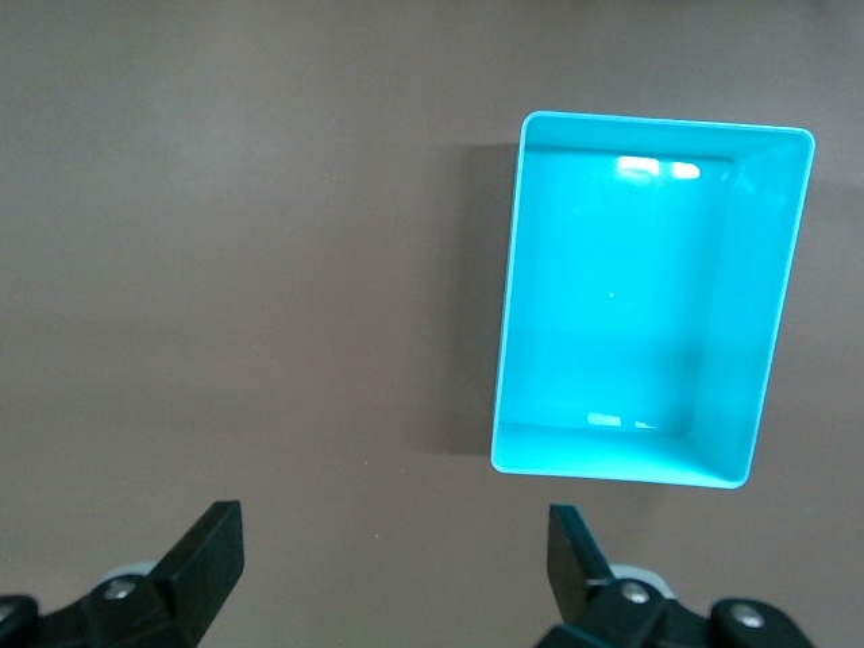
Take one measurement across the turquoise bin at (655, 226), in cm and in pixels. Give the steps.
Actual size: about 24.9 cm
Opposite edges: (507, 286), (781, 312)
Size in the image = sqrt((781 - 507)^2 + (312 - 286)^2) = 275 px
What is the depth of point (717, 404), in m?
0.525
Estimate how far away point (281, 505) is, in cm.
61.3
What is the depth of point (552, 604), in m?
0.626
